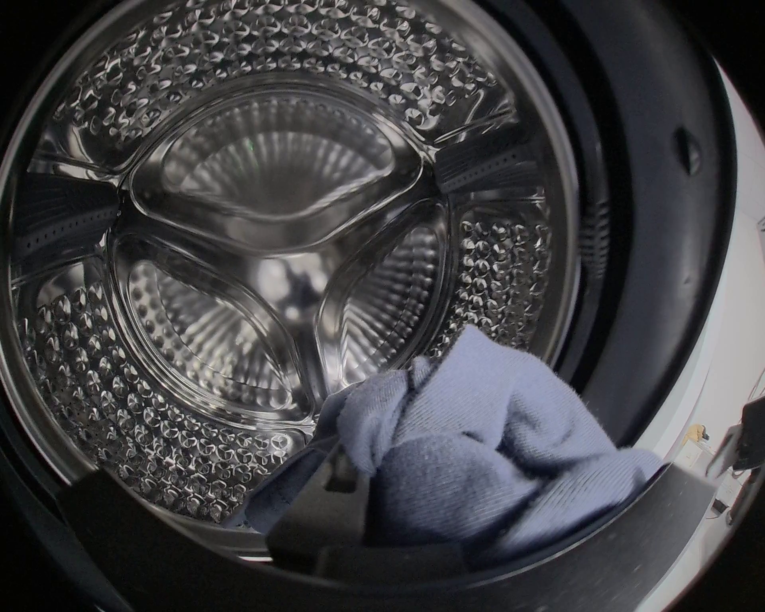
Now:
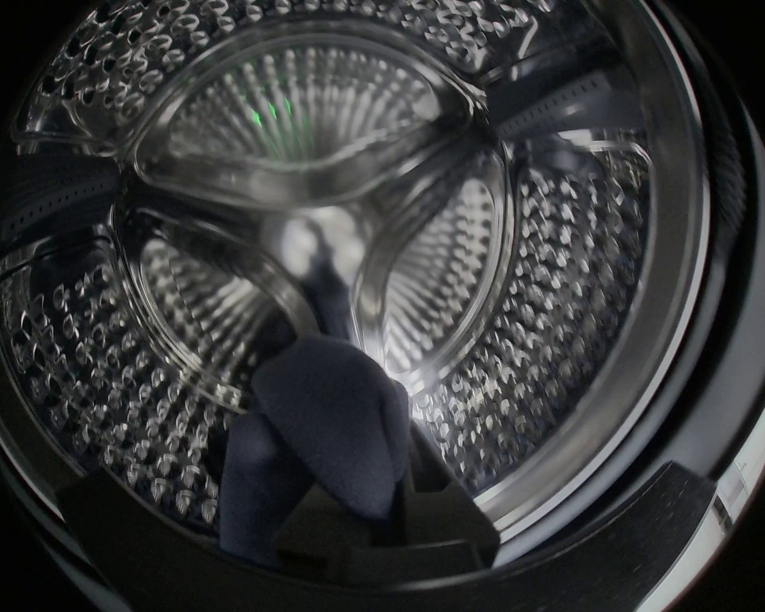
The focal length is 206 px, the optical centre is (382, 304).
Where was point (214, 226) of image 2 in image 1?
[200, 258]
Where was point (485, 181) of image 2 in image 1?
[431, 225]
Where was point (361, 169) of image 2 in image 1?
[326, 217]
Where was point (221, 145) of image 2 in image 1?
[208, 182]
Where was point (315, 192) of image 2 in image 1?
[287, 236]
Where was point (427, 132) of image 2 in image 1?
[383, 185]
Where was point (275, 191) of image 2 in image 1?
[255, 233]
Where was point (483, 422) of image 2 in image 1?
hidden
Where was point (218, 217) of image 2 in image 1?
[205, 250]
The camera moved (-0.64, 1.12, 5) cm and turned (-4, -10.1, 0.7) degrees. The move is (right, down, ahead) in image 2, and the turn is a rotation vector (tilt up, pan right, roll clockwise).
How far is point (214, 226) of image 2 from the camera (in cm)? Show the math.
In image 1: (200, 258)
Lens distortion: too large to triangulate
Depth by eye ≈ 15.3 cm
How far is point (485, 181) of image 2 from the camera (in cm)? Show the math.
In image 1: (431, 225)
Lens distortion: too large to triangulate
Depth by eye ≈ 22.3 cm
